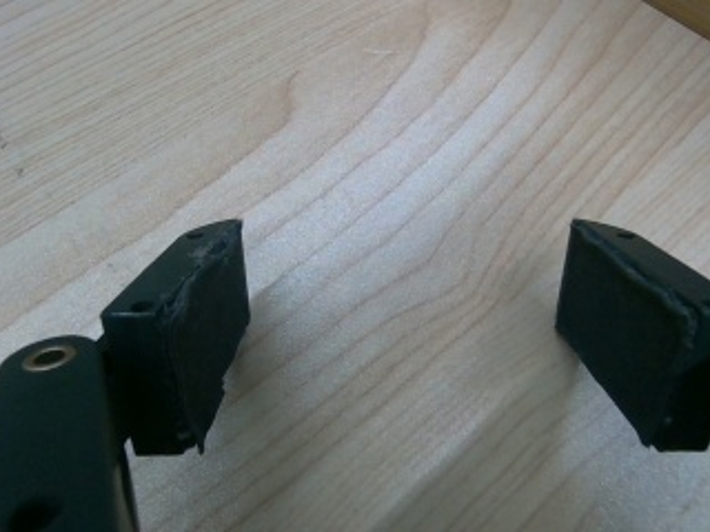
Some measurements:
larger camera distance the point at 227,264 or the point at 487,109: The point at 487,109.
dist the point at 429,304 to the point at 69,488: 7.4 cm.
the point at 484,83 distance from lens: 13.3 cm.
the point at 429,304 depth value: 10.5 cm.
the point at 431,353 camera distance: 10.0 cm.
camera range to the point at 475,162: 12.1 cm.
camera range to the point at 69,488: 4.7 cm.
